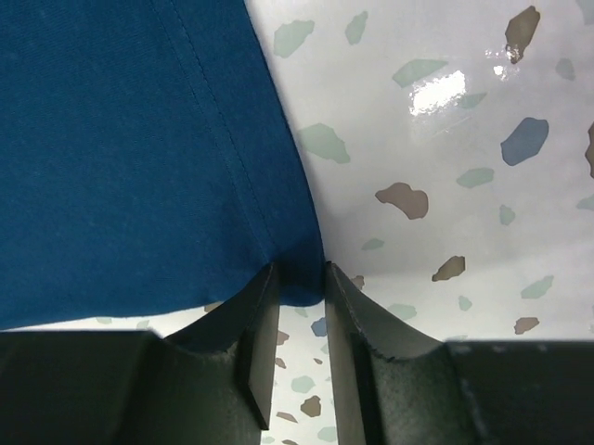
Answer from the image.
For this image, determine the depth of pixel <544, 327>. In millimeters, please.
151 millimeters

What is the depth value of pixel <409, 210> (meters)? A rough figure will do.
0.13 meters

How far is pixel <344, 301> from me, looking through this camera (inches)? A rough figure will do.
4 inches

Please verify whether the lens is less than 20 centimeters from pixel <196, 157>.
yes

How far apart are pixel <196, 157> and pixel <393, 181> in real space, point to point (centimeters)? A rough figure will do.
7 centimeters

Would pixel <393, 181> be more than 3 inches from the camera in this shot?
yes

